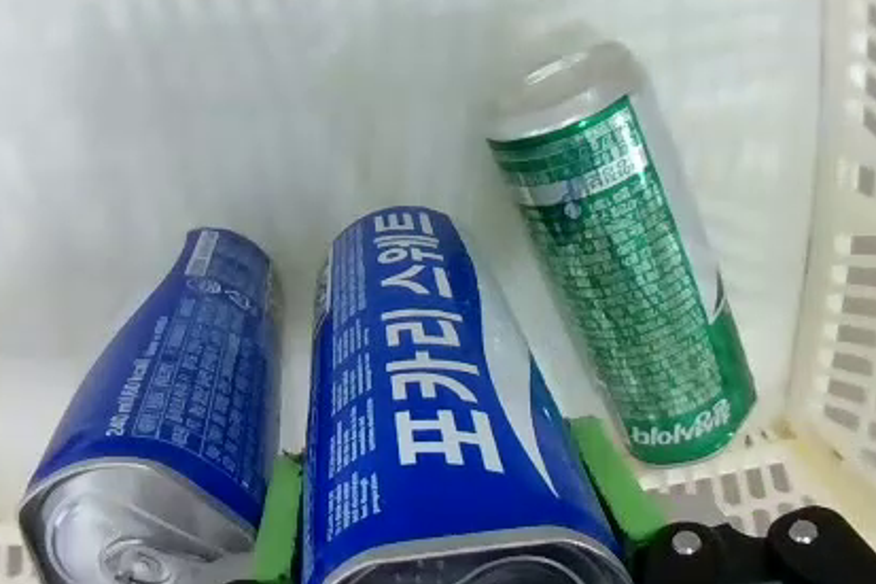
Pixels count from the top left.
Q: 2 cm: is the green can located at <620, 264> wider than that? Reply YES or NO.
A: YES
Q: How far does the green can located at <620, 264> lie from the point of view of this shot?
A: It's roughly 21.6 cm from the lens.
